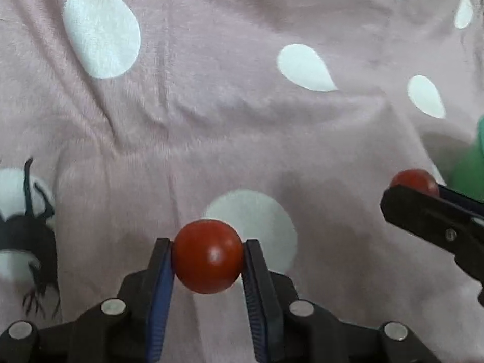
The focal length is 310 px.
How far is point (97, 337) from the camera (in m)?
0.064
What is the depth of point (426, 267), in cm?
18.9
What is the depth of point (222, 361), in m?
0.156
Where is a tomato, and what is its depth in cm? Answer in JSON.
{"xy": [206, 252], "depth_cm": 10.4}
